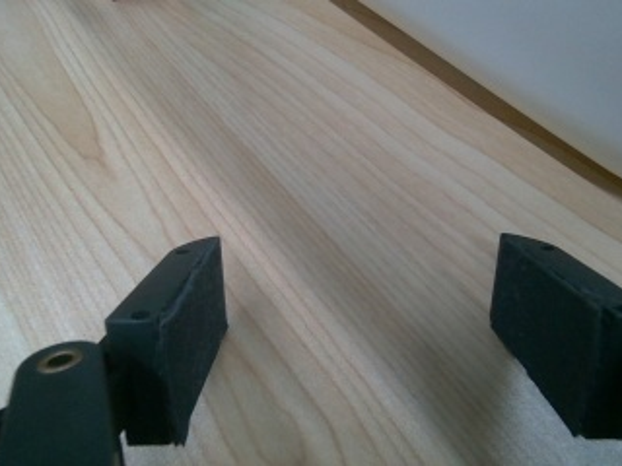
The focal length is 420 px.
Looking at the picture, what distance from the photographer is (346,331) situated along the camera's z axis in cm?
10.3

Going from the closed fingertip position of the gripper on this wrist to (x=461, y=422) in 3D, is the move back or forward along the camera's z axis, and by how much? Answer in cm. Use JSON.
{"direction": "back", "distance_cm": 2.0}

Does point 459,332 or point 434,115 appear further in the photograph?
point 434,115

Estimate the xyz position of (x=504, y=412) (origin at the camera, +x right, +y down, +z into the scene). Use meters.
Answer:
(0.043, 0.040, 0.093)

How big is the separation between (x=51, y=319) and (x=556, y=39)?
14.6cm

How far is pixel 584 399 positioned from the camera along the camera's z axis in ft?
0.21

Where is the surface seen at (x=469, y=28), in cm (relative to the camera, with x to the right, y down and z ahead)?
(4.7, -6.1, 12.3)

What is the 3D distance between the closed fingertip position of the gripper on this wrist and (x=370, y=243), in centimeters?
0.6

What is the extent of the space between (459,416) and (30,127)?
0.508 feet

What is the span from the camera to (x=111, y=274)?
11.3 centimetres

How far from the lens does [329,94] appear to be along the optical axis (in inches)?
5.75

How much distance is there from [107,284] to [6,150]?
64mm

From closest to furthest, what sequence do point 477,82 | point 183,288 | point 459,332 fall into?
point 183,288 → point 459,332 → point 477,82

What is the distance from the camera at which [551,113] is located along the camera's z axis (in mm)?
118

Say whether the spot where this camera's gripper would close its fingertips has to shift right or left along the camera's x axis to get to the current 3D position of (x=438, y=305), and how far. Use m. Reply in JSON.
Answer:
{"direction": "right", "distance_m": 0.020}

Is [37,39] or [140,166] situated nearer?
[140,166]

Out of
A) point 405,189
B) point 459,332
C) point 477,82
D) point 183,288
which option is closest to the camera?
point 183,288

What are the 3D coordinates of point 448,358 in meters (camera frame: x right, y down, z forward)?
(0.033, 0.030, 0.099)

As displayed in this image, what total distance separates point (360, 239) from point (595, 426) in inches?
2.65

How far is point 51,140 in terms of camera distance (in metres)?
0.14

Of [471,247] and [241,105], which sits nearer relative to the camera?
[471,247]

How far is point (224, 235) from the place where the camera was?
0.12 metres

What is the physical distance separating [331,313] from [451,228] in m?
0.04

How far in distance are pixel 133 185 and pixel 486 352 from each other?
0.11m

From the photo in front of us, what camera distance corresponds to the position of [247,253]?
0.378 ft

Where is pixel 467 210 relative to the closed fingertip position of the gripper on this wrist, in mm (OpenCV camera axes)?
(33, -13, 8)

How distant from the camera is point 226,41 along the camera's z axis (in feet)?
0.53
